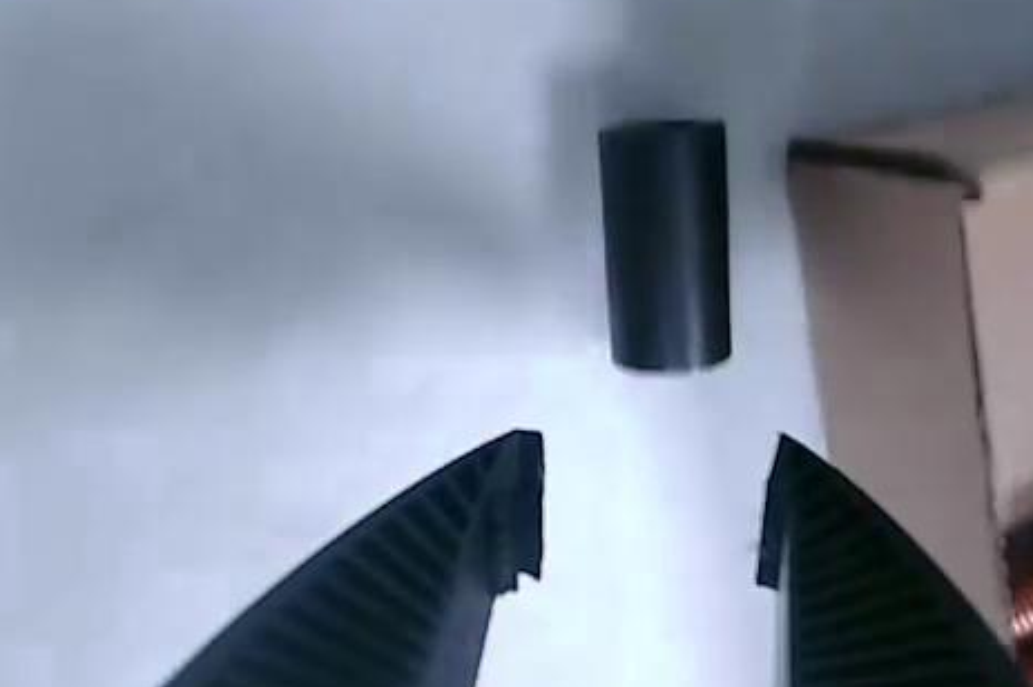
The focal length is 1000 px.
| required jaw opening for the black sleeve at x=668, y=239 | 1.7 cm |
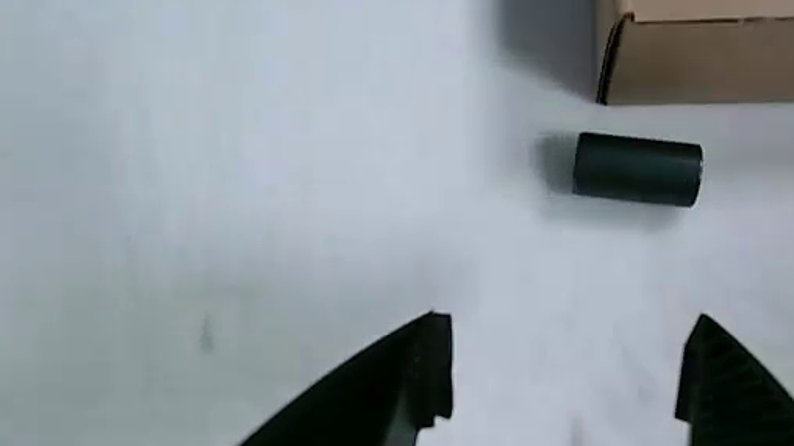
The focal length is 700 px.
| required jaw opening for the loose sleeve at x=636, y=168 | 1.8 cm |
